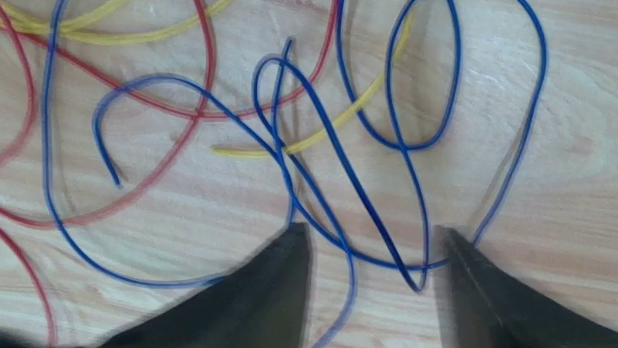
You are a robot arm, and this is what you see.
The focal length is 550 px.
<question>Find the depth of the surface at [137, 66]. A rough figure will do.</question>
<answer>20 cm.</answer>
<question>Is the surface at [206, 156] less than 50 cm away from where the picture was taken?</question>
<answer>Yes.</answer>
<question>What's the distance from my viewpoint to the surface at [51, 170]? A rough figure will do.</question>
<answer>The surface at [51, 170] sits about 22 cm away.</answer>
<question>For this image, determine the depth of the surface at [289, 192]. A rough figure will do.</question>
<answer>20 cm from the camera.</answer>
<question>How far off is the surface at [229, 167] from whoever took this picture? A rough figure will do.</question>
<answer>Maybe 20 cm.</answer>
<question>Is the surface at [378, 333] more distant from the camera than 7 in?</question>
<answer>Yes.</answer>
